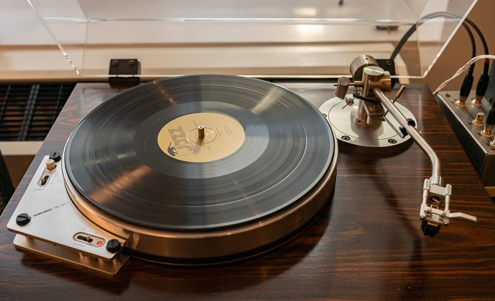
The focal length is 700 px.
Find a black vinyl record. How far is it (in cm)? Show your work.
Pixel: (195, 169)
Edges: (63, 162), (332, 143)
Span in the image = √((332 − 63)² + (162 − 143)²) = 270 px
Physical span ≈ 29.6 cm
Distance from the camera = focal length × physical span / span in the image = 700 × 29.6 / 270 = 76.7 cm
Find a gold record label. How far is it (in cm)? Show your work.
Pixel: (197, 145)
Edges: (158, 141), (245, 134)
Span in the image = √((245 − 158)² + (141 − 134)²) = 87 px
Physical span ≈ 10.0 cm
Distance from the camera = focal length × physical span / span in the image = 700 × 10.0 / 87 = 80.5 cm
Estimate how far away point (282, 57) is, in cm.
101.1
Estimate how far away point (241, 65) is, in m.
1.01
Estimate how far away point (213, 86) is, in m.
0.88
